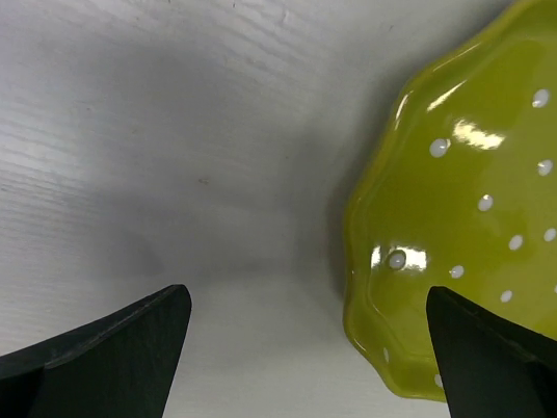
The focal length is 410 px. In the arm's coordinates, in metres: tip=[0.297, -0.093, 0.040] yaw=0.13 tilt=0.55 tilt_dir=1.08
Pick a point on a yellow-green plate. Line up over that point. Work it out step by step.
Yellow-green plate: at (508, 191)
Going straight down, the gripper lands at: (290, 266)
Offset right in the image ≈ 0.096 m
Offset up in the image ≈ 0.027 m
Image right, in the arm's axes = (cos(yaw), sin(yaw)) = (cos(0.13), sin(0.13)) = (0.992, 0.130)
Image up, in the arm's axes = (-sin(yaw), cos(yaw)) = (-0.130, 0.992)
Move = offset right × image right + offset up × image up = 0.096 × (0.992, 0.130) + 0.027 × (-0.130, 0.992) = (0.092, 0.039) m
Target = tip + move = (0.297, -0.093) + (0.092, 0.039) = (0.389, -0.054) m
Length of the move = √(0.092² + 0.039²) = 0.100 m
Lined up to begin with (within 0.02 m)? 0.100 ≥ 0.02, so no
